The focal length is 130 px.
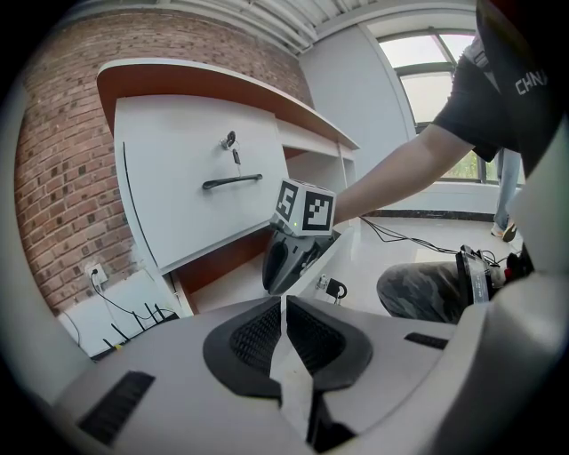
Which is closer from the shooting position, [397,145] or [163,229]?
[163,229]

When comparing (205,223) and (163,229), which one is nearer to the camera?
(163,229)

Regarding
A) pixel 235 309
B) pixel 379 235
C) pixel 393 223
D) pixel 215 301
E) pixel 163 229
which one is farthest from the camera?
pixel 393 223

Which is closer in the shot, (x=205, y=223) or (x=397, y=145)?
(x=205, y=223)

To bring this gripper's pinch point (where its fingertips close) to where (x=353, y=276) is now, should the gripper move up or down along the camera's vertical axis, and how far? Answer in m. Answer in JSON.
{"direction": "down", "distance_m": 0.222}

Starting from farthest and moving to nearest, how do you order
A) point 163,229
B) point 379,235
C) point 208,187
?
point 379,235 > point 208,187 > point 163,229

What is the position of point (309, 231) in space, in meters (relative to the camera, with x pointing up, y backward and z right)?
(-0.003, -0.171, 0.033)

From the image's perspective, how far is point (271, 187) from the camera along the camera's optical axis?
0.288 metres

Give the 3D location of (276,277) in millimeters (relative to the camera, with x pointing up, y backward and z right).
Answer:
(-85, -227, -12)

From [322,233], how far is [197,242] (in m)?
0.179

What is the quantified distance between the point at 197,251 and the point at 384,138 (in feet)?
6.570

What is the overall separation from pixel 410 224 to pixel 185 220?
5.807ft

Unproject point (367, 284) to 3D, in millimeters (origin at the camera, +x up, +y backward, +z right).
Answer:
(-294, -615, 439)

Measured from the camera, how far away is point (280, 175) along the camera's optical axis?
1.014 ft

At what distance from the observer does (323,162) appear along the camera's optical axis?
2.441 ft

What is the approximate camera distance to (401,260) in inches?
27.45

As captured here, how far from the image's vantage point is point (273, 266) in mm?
245

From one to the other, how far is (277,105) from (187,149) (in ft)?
0.799

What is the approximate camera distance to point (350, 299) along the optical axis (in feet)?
1.835

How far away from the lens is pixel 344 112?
1347mm

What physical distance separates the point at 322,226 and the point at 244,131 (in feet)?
0.772

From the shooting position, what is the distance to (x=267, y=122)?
271 mm

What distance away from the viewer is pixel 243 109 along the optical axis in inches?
8.71

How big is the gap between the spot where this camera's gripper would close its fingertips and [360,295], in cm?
64.2

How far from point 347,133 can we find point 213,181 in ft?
6.453

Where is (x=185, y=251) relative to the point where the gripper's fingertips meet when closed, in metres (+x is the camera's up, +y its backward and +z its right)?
(0.022, -0.054, -0.147)

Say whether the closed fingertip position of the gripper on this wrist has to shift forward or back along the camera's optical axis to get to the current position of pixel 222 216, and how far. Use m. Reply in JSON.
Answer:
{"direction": "forward", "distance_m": 0.097}
